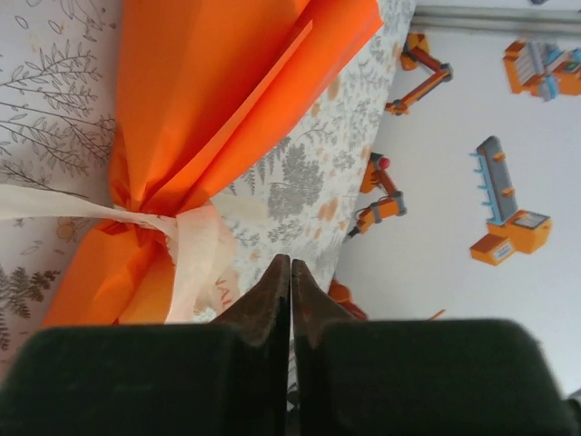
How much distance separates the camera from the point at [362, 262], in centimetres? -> 80.3 cm
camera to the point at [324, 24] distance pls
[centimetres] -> 23.5 cm
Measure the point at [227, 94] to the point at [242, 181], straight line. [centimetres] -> 17.2 cm
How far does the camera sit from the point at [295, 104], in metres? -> 0.252 m
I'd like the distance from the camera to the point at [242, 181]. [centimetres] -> 37.7 cm
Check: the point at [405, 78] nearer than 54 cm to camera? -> nope
